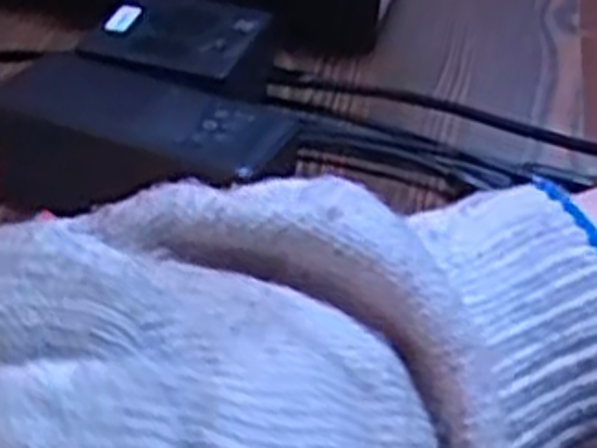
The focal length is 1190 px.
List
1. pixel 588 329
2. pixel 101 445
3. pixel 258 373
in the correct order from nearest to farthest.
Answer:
pixel 101 445 → pixel 258 373 → pixel 588 329

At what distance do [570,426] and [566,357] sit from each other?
13mm

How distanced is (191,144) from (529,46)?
0.312 m

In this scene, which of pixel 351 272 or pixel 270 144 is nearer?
pixel 351 272

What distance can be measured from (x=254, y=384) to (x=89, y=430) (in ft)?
0.097

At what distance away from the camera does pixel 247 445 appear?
17.2cm

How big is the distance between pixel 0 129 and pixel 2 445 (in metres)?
0.387

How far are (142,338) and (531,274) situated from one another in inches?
3.35

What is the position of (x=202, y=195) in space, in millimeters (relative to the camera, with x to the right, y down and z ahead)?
(-17, -5, 209)

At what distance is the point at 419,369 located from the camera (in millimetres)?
201

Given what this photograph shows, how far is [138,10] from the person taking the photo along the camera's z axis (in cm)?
57.6

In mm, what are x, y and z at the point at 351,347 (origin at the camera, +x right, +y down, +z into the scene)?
(9, 20, 198)

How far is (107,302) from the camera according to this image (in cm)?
17.7

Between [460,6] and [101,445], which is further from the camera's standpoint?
[460,6]

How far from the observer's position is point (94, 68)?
1.753 feet

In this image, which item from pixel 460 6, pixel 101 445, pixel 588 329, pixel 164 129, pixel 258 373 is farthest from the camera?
pixel 460 6

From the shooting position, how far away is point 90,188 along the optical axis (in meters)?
0.523

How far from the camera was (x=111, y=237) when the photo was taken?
21.3 cm

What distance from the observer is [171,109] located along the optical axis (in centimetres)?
51.1

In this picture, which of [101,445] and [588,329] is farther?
[588,329]

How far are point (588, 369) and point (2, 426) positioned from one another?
0.117 meters

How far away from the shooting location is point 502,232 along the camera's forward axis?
233 mm

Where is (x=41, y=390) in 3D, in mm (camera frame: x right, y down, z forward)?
(-34, 22, 158)
